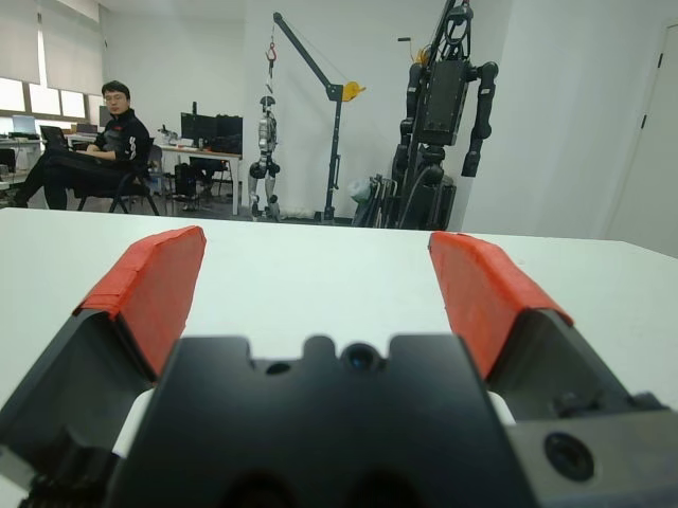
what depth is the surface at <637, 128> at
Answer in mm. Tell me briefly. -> From where the picture was taken, the surface at <637, 128> is about 2394 millimeters away.
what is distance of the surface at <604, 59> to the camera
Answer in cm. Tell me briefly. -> The distance between the lens and the surface at <604, 59> is 224.5 centimeters.
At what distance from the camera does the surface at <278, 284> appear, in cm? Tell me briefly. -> In this image, the depth of the surface at <278, 284> is roughly 36.2 centimeters.
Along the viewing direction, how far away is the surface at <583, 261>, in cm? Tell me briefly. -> The range from the camera to the surface at <583, 261> is 62.0 centimeters.
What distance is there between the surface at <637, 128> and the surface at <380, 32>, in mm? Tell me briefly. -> The Euclidean distance from the surface at <637, 128> to the surface at <380, 32> measures 2151 millimeters.
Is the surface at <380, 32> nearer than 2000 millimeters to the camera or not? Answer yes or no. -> No.
